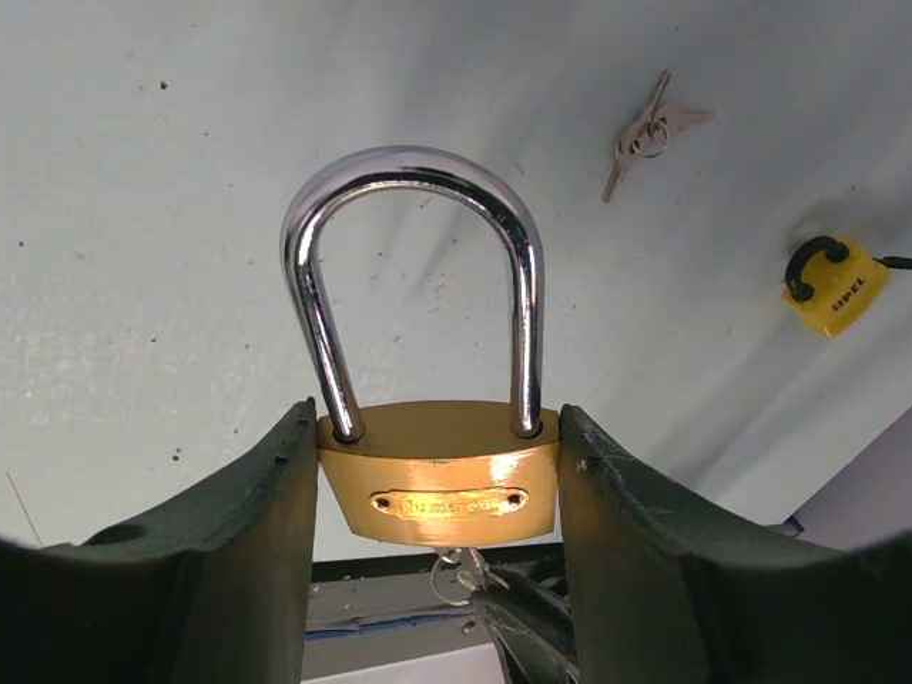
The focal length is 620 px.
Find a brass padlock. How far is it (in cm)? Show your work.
Position in the image: (439, 466)
Edges: (312, 358), (540, 336)
Apparent span = √((540 − 312)² + (358 − 336)²) = 229 px
Physical span ≈ 4.7 cm
Depth = focal length × physical span / apparent span = 620 × 4.7 / 229 = 12.7 cm
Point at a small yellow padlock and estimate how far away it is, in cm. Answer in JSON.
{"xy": [838, 277], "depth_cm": 32.4}
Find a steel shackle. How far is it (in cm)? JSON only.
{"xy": [376, 170], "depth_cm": 10.0}
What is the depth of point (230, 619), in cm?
7.2
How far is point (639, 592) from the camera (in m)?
0.08
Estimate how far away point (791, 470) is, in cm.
56.3
